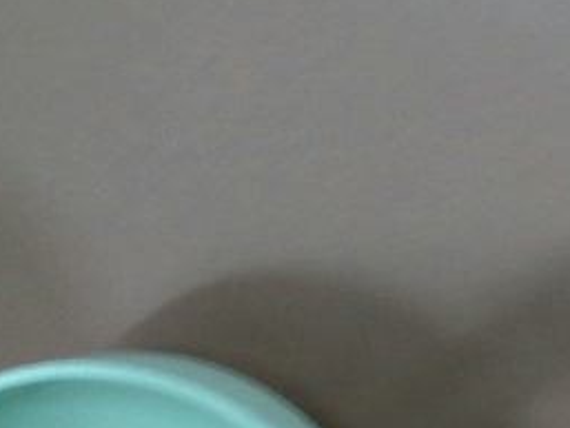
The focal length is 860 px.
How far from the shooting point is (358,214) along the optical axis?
221mm

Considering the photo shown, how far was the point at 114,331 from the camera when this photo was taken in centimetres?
24.3

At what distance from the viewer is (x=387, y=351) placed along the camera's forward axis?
225 millimetres

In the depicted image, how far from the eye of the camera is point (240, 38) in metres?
0.22

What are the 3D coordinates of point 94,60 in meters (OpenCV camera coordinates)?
(-0.048, -0.039, 0.232)

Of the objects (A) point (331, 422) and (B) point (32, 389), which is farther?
(A) point (331, 422)

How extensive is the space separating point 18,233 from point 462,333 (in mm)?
123

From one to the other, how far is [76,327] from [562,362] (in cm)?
13.2

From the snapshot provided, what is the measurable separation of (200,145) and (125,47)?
31 millimetres

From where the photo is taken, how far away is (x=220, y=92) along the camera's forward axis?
22.6cm

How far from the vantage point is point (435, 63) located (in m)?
0.21

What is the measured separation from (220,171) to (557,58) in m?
0.09

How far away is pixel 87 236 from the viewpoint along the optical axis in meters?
0.24

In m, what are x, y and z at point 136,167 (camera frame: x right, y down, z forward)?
(-0.038, -0.012, 0.234)

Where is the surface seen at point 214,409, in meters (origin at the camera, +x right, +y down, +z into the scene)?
(-0.016, 0.044, 0.194)

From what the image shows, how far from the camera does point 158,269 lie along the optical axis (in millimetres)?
237

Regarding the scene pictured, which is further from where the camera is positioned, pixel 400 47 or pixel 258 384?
pixel 258 384

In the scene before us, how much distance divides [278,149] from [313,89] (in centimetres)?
1.8

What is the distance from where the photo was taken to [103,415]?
215 millimetres

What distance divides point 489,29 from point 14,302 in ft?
0.48
